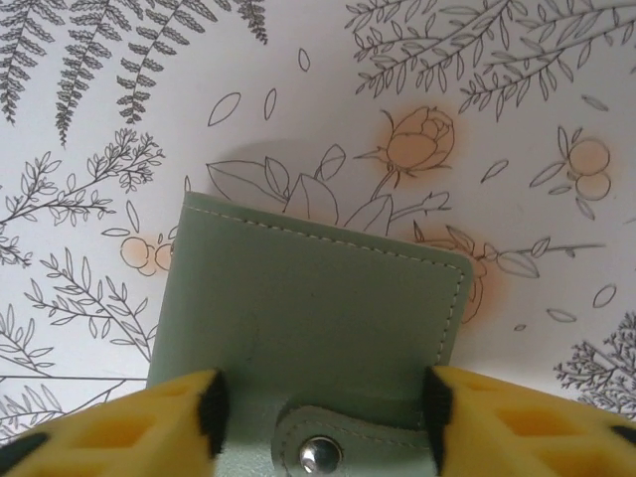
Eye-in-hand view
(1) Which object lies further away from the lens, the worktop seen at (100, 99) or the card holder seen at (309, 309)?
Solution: The worktop is the farther one.
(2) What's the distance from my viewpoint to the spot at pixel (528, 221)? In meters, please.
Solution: 0.105 meters or so.
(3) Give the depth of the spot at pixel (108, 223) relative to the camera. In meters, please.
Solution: The depth is 0.116 meters.
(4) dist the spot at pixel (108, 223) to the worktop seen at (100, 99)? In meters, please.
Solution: Around 0.037 meters, point to point.
